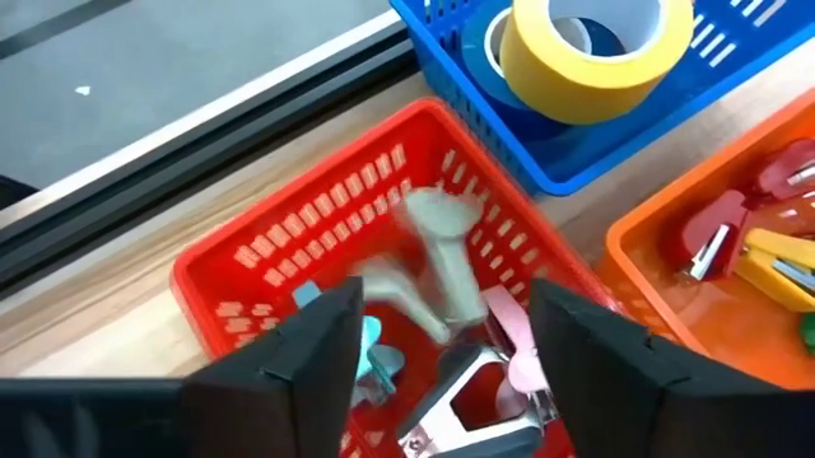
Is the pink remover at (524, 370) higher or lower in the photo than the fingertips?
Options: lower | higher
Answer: lower
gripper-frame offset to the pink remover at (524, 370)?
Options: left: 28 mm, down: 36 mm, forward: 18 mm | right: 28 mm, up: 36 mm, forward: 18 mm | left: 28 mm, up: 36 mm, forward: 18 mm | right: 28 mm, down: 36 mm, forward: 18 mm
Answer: right: 28 mm, down: 36 mm, forward: 18 mm
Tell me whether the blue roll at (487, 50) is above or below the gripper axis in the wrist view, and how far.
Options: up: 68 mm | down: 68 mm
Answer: up: 68 mm
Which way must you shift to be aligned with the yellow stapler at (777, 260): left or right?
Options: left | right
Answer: right
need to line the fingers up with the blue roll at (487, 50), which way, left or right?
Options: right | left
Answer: right
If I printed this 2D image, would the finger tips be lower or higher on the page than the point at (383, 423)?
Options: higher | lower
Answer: higher
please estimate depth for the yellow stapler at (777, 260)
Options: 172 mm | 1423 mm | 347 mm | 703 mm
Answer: 172 mm
